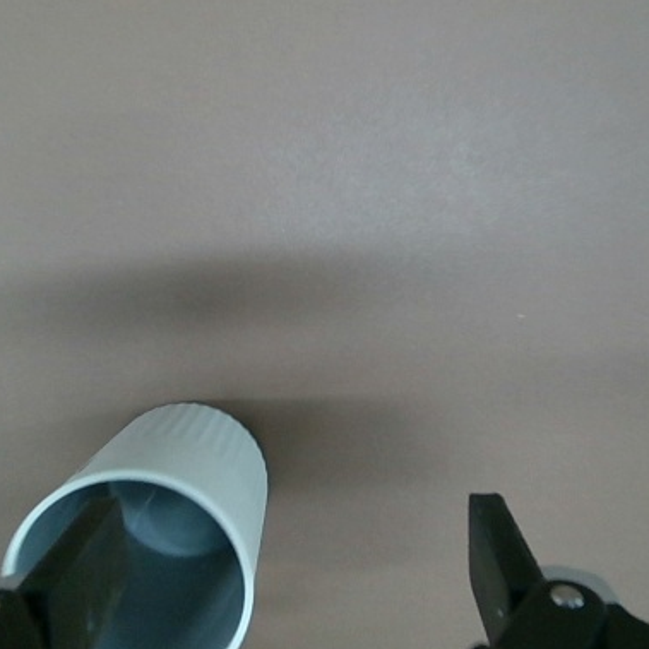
<question>In which direction and by how much should the end effector translate sideways to align with the cup @ (185, 471)? I need it in meters. Digits only. Count right as positive.</question>
<answer>-0.042</answer>
<question>Forward distance along the gripper's pointing direction, fingertips to the cup @ (185, 471)? I need it in meters. Digits only.</question>
<answer>0.064</answer>
